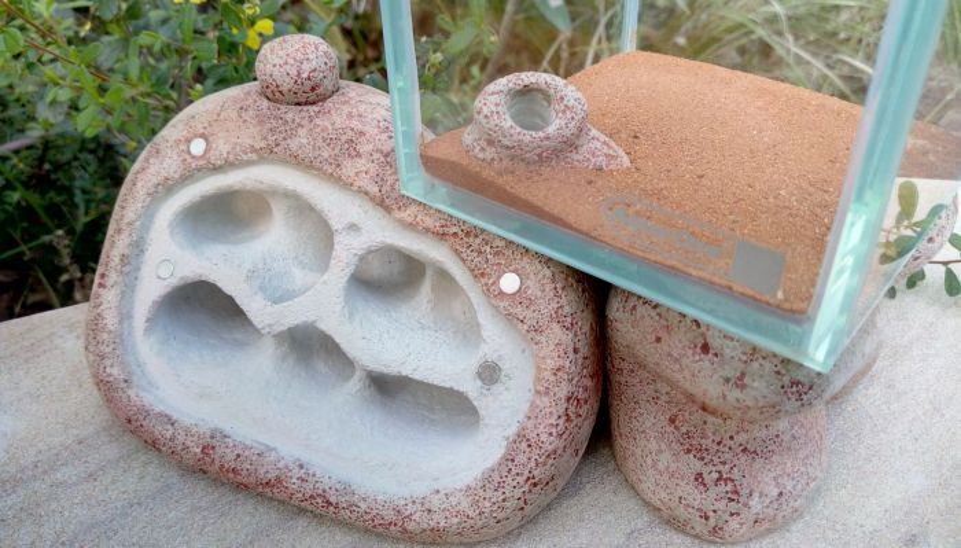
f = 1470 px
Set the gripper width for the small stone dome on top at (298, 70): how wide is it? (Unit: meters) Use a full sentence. The real width of the small stone dome on top at (298, 70) is roughly 0.021 m.
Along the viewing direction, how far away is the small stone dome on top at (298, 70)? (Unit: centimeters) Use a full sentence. The estimated depth of the small stone dome on top at (298, 70) from the camera is 35.8 cm.
